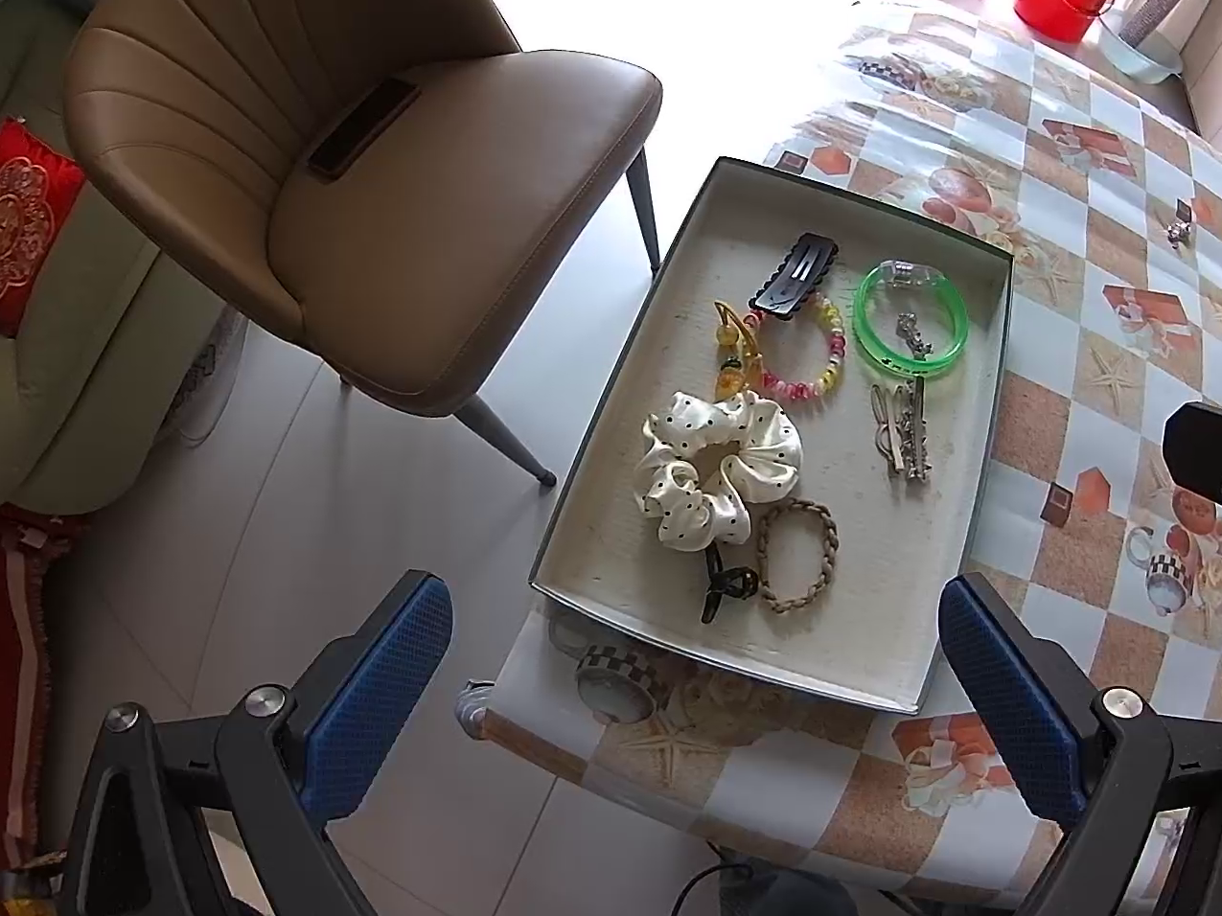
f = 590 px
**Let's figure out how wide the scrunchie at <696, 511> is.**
The physical width of the scrunchie at <696, 511> comes out to 3.4 in.

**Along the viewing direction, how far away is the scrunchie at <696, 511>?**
The distance from the camera to the scrunchie at <696, 511> is 11.4 in.

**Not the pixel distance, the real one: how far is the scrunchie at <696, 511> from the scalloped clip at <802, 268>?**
The scrunchie at <696, 511> and the scalloped clip at <802, 268> are 6.8 in apart.

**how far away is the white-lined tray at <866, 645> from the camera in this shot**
The range from the camera to the white-lined tray at <866, 645> is 11.8 in.

